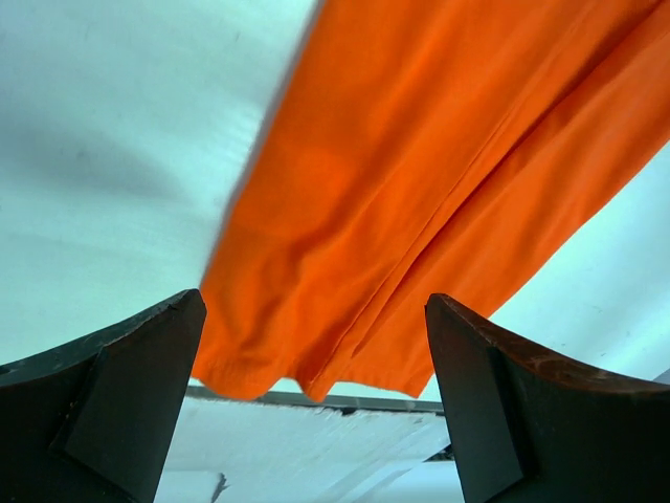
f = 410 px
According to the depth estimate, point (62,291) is 19cm from the camera.
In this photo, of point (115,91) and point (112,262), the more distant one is point (112,262).
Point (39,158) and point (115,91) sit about 4cm from each other.
